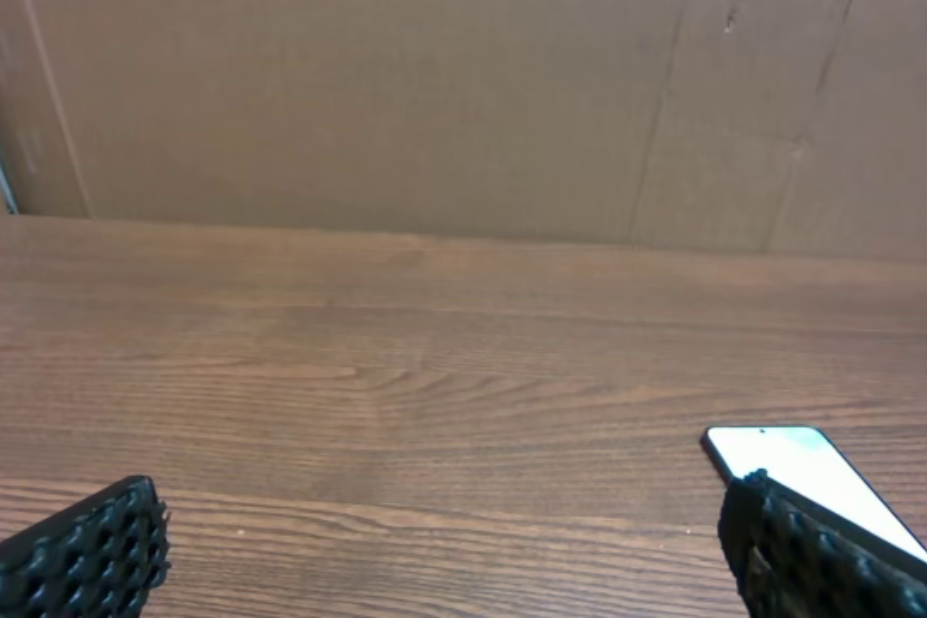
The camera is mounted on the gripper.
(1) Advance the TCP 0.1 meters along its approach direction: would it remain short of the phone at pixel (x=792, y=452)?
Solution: yes
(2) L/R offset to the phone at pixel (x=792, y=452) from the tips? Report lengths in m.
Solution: 0.214 meters to the right
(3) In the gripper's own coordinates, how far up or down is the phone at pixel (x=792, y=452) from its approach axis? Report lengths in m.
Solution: 0.148 meters down
